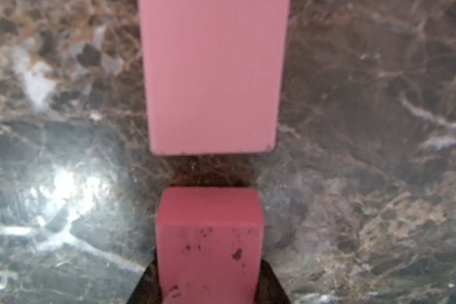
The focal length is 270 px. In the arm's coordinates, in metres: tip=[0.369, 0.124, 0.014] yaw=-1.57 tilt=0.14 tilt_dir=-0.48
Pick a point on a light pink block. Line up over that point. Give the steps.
Light pink block: pixel (209, 237)
Going straight down, the gripper lands at: (207, 272)
Offset right in the image ≈ 0.000 m
Offset up in the image ≈ 0.027 m
Image right, in the arm's axes = (cos(yaw), sin(yaw)) = (cos(-1.57), sin(-1.57)) = (0.001, -1.000)
Image up, in the arm's axes = (-sin(yaw), cos(yaw)) = (1.000, 0.001)
Move = offset right × image right + offset up × image up = 0.000 × (0.001, -1.000) + 0.027 × (1.000, 0.001) = (0.027, 0.000) m
Target = tip + move = (0.369, 0.124) + (0.027, 0.000) = (0.396, 0.124) m
Distance to move = √(0.027² + 0.000²) = 0.027 m
Already lined up (within 0.02 m)? 0.027 ≥ 0.02, so no
